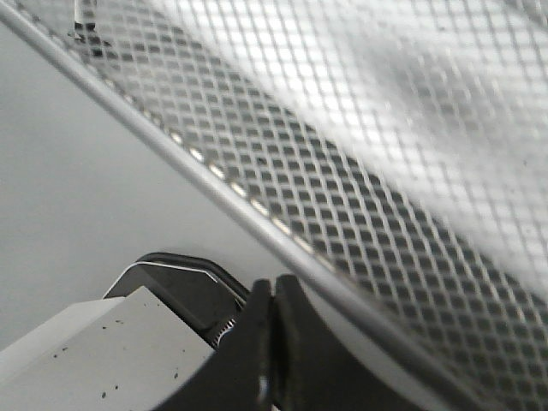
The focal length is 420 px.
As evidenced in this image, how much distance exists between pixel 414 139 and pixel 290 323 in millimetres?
121

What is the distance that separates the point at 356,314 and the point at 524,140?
0.326ft

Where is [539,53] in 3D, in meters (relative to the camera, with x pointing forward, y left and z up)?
(0.179, -0.113, 0.060)

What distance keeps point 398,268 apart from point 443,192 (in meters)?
0.04

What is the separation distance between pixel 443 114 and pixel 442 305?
0.265 feet

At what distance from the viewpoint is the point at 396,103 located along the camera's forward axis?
18.5cm

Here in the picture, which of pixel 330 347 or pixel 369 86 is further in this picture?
pixel 369 86

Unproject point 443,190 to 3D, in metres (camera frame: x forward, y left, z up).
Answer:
(0.178, -0.072, 0.002)

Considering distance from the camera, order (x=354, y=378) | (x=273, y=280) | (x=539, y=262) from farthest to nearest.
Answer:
1. (x=273, y=280)
2. (x=539, y=262)
3. (x=354, y=378)

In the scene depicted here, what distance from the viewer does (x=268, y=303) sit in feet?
0.32

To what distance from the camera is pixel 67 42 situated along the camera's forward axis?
0.653 ft

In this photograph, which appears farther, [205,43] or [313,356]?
[205,43]

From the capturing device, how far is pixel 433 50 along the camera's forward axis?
0.19 m

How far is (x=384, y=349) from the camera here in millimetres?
170

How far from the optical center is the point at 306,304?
0.314 feet

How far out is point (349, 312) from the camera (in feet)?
0.56

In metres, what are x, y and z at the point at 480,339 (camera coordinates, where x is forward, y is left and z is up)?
(0.176, -0.086, -0.059)

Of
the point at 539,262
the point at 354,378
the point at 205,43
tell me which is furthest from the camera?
the point at 205,43

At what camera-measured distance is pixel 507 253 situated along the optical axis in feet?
0.57

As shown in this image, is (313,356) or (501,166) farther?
(501,166)

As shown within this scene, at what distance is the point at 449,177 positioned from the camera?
0.18 meters

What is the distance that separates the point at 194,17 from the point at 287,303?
16.4 cm

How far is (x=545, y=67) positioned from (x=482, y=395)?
0.446ft
